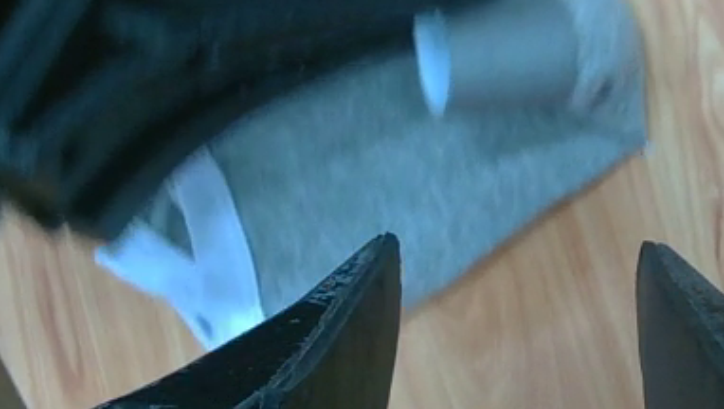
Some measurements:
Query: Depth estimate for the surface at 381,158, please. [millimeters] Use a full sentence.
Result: Looking through the camera, the surface at 381,158 is about 247 mm away.
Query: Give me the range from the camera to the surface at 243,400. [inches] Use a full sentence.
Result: Measured from the camera, the surface at 243,400 is 3.3 in away.
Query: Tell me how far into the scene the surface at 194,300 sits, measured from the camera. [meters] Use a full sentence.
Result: Looking through the camera, the surface at 194,300 is about 0.285 m away.
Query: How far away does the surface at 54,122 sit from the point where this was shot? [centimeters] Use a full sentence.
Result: The surface at 54,122 lies at roughly 16.4 cm from the camera.
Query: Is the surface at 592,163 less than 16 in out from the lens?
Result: Yep.
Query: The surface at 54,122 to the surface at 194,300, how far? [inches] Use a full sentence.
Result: Taking depth into account, the surface at 54,122 and the surface at 194,300 are 5.1 in apart.
